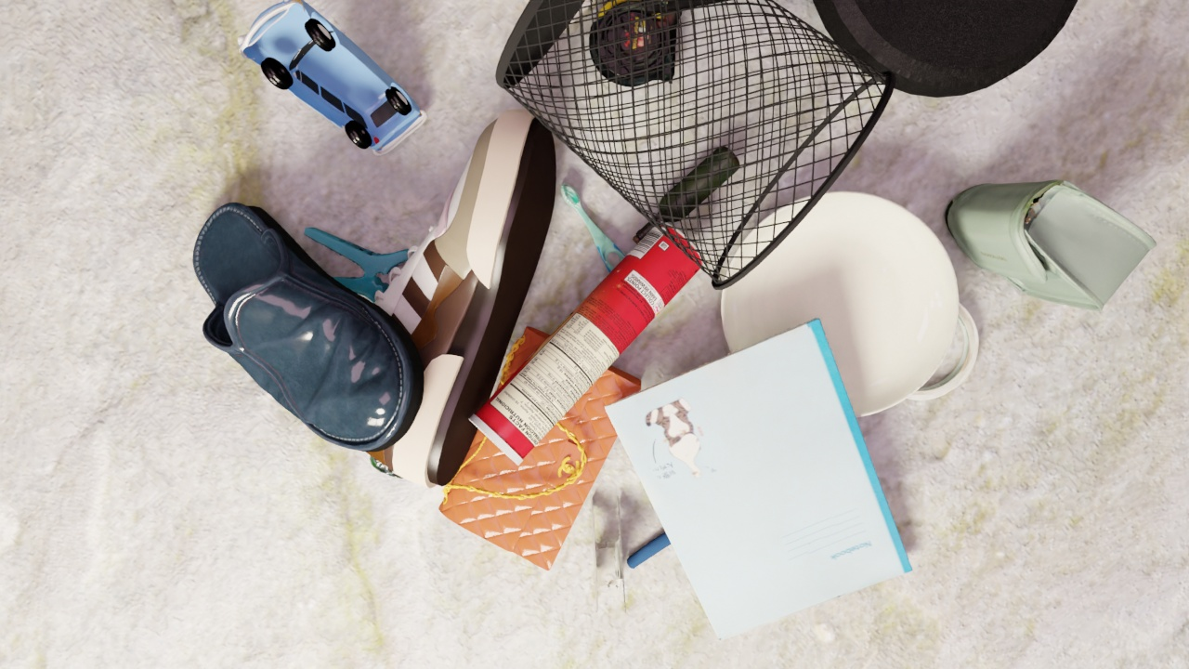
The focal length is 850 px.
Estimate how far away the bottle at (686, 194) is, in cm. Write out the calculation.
Opposite edges: (637, 241), (733, 152)
Physical size parallel to the image plane ≈ 10.7 cm
Size in the image = sqrt((733 - 637)^2 + (241 - 152)^2) = 131 px
Depth = focal length * physical size / size in the image = 850 * 10.7 / 131 = 69.4 cm
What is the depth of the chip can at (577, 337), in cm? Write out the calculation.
Opposite edges: (684, 240), (492, 442)
Physical size parallel to the image plane ≈ 21.5 cm
Size in the image = sqrt((684 - 492)^2 + (442 - 240)^2) = 279 px
Depth = focal length * physical size / size in the image = 850 * 21.5 / 279 = 65.5 cm
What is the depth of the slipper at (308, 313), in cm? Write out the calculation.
Opposite edges: (195, 242), (413, 421)
Physical size parallel to the image plane ≈ 20.7 cm
Size in the image = sqrt((413 - 195)^2 + (421 - 242)^2) = 282 px
Depth = focal length * physical size / size in the image = 850 * 20.7 / 282 = 62.4 cm
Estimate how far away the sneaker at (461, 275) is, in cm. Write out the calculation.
Opposite edges: (521, 110), (385, 473)
Physical size parallel to the image plane ≈ 29.8 cm
Size in the image = sqrt((521 - 385)^2 + (473 - 110)^2) = 388 px
Depth = focal length * physical size / size in the image = 850 * 29.8 / 388 = 65.3 cm
